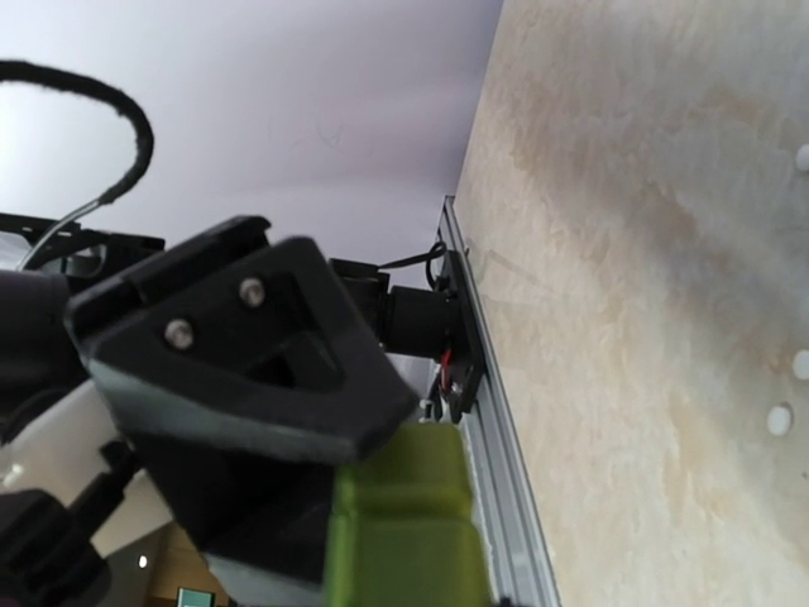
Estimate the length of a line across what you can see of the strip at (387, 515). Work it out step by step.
Physical size ~ 2.3 cm
Opposite edges: (330, 515), (472, 515)
Size in pixels = 472 - 330 = 142 px
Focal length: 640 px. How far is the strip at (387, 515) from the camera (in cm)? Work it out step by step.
Distance from the camera = focal length * physical size / size in pixels = 640 * 2.3 / 142 = 10.4 cm
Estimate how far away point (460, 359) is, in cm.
53.2
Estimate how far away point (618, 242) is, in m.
0.30
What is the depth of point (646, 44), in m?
0.29
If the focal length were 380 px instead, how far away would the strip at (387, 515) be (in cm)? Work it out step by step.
Distance from the camera = focal length * physical size / size in pixels = 380 * 2.3 / 142 = 6.2 cm
